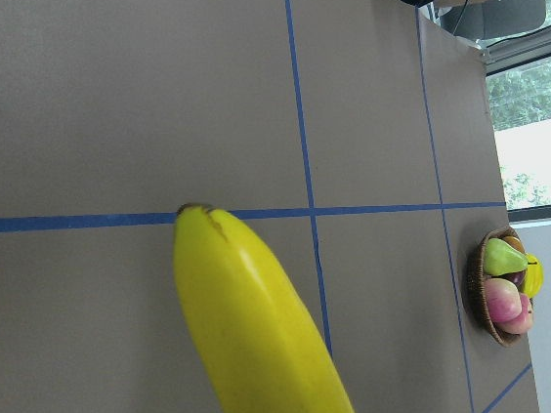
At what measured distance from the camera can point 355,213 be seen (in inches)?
25.34

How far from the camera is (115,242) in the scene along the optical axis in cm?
37.3

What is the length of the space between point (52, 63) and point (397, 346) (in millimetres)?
579

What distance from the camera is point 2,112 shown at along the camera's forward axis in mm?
322

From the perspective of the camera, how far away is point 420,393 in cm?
71.0

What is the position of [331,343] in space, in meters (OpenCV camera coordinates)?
(0.069, 0.169, 0.564)

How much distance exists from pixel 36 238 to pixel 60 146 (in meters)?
0.073

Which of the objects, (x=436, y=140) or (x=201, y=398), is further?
(x=436, y=140)

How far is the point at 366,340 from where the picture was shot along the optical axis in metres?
0.621

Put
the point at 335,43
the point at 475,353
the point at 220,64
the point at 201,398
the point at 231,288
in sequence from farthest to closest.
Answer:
the point at 475,353, the point at 335,43, the point at 220,64, the point at 201,398, the point at 231,288

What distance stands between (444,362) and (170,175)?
23.89 inches

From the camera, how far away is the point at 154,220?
403 millimetres

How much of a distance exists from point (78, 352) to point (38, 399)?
39 mm

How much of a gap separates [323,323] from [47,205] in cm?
35.0

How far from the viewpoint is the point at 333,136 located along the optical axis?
0.631 metres

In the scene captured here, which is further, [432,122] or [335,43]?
[432,122]

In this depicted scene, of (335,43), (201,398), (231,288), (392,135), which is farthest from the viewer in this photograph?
(392,135)

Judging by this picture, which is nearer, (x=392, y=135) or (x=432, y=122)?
(x=392, y=135)

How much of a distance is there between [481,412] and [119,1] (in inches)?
35.79

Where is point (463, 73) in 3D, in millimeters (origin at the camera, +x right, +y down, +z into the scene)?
(442, -313, 1066)

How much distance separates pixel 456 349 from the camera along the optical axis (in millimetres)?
827

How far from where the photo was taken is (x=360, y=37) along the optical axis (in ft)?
2.382

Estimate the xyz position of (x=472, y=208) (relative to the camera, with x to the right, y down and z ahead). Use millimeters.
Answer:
(425, 4, 984)
